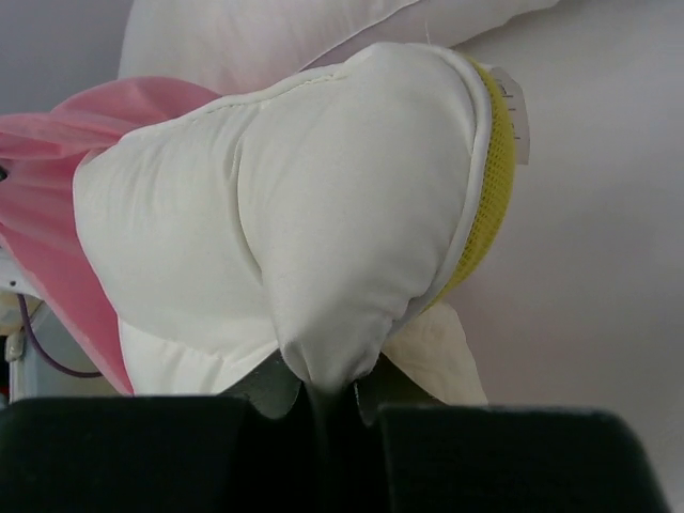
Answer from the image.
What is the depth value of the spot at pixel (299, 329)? 8.9 centimetres
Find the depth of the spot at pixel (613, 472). 3.1 centimetres
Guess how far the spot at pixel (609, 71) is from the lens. 32.7 centimetres
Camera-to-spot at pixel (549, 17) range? 36.4 centimetres
